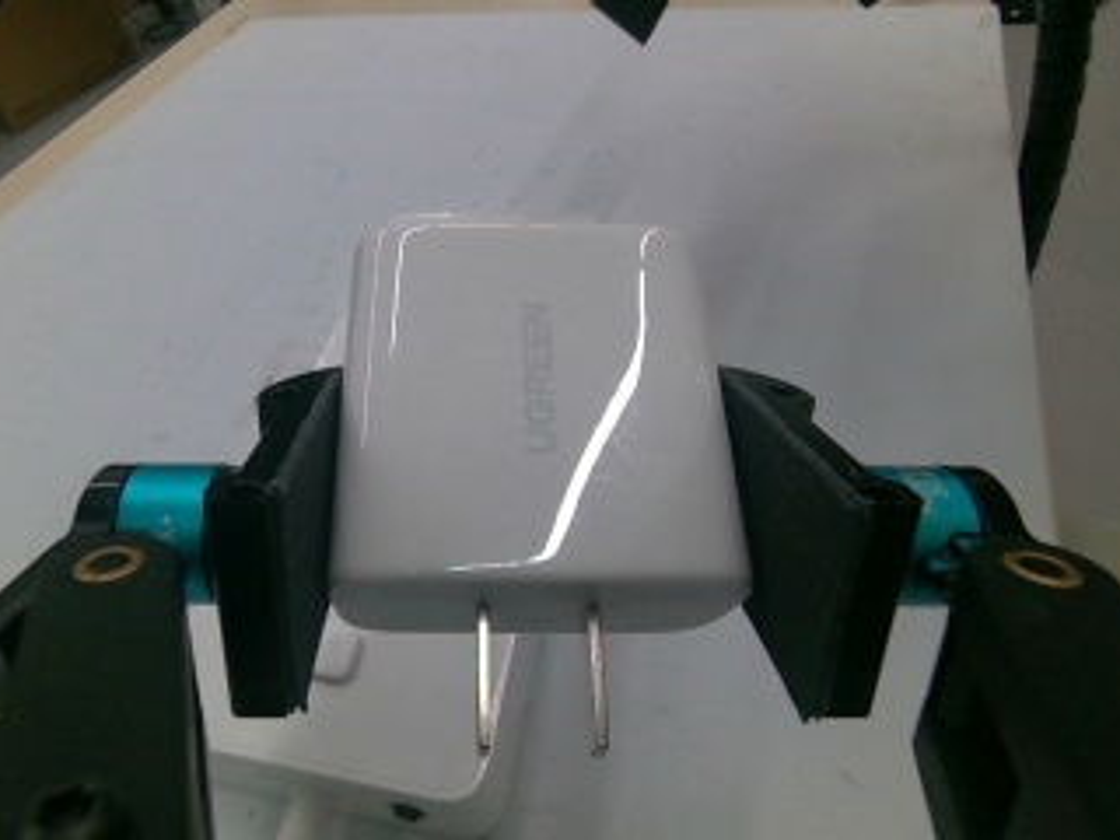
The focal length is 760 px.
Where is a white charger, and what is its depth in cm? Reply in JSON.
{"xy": [537, 516], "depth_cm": 8.5}
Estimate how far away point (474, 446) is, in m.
0.089
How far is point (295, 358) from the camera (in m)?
0.311
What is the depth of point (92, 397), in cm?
31.6
